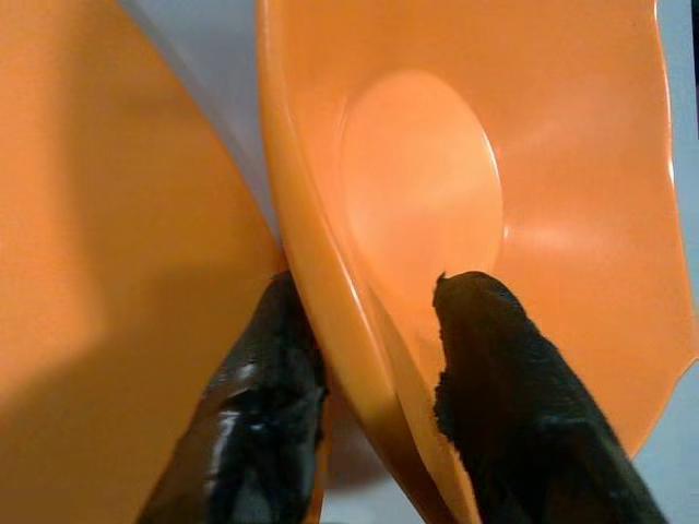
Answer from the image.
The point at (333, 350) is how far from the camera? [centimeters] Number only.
6.4
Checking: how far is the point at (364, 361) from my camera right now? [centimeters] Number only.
6.5
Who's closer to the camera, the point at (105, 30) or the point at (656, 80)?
point at (105, 30)
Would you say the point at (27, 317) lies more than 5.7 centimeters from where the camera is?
yes
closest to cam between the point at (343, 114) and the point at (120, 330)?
point at (120, 330)
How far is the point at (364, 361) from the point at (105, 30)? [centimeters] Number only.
9.1
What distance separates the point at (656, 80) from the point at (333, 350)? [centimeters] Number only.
17.1
